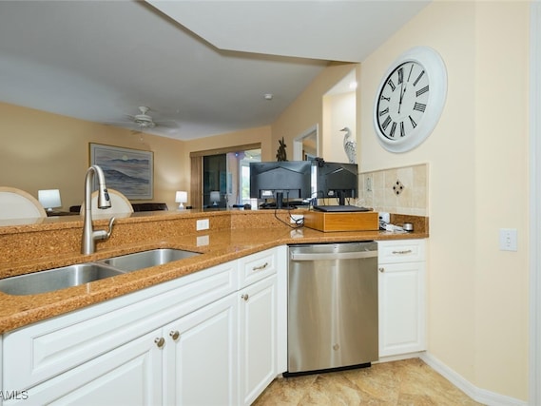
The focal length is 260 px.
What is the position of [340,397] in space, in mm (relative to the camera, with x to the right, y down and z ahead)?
(392, 1090, 1438)

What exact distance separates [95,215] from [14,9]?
1.88 m

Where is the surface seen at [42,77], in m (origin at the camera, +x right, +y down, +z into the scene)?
(-2.99, -1.64, 3.30)

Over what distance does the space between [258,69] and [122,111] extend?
306 cm

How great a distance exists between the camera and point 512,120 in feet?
4.53

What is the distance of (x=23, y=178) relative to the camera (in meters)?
4.34

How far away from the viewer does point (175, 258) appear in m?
1.38

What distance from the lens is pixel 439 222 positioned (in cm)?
166

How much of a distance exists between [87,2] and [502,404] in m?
3.77

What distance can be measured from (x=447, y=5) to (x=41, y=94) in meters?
5.13

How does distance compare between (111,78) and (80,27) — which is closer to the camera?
(80,27)

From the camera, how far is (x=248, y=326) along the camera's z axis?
1284mm

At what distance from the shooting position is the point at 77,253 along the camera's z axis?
3.83 feet

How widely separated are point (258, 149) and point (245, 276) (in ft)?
16.8

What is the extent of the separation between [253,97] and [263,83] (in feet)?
1.76

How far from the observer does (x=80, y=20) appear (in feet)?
7.20

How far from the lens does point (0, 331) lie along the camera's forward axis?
520mm

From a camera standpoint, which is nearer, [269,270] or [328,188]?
[269,270]

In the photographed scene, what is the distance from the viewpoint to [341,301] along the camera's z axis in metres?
1.58

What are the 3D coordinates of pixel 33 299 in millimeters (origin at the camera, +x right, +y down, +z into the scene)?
(-598, 242, 636)

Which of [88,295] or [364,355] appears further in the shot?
[364,355]

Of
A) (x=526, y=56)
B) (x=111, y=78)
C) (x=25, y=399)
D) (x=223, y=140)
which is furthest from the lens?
(x=223, y=140)

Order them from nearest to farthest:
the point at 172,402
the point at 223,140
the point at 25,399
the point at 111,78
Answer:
the point at 25,399, the point at 172,402, the point at 111,78, the point at 223,140
